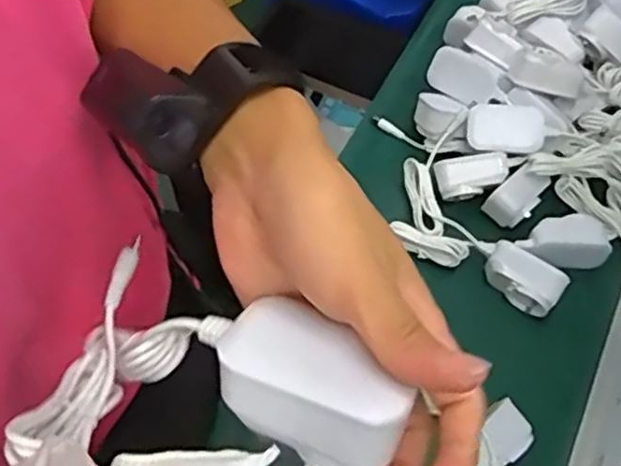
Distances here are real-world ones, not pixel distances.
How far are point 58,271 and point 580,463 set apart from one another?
45.6 cm

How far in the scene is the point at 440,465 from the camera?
256 millimetres

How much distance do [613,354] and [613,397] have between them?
3.8 cm

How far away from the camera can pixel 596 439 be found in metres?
0.612

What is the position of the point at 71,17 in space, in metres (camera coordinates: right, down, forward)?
(-0.104, -0.094, 0.296)

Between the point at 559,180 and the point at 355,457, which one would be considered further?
the point at 559,180

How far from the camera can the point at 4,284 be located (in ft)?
1.047

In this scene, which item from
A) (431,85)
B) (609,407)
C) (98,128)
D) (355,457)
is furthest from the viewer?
(431,85)

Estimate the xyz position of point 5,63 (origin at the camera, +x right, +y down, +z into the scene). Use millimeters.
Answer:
(-118, -66, 265)

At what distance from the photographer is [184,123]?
0.263 m

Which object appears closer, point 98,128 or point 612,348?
point 98,128

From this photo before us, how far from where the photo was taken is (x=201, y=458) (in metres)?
0.250

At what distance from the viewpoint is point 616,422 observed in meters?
0.617

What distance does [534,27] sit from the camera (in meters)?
0.725

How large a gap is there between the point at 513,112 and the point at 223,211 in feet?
1.492

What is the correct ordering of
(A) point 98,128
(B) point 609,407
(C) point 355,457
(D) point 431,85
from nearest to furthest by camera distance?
(C) point 355,457, (A) point 98,128, (B) point 609,407, (D) point 431,85

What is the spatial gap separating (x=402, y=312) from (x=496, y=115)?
0.467 metres

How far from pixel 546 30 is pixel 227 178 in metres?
0.553

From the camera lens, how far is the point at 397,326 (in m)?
0.241

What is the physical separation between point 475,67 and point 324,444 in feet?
1.694

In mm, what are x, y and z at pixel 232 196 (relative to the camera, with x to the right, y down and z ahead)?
(-32, -16, 283)

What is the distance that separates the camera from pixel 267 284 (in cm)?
27.9
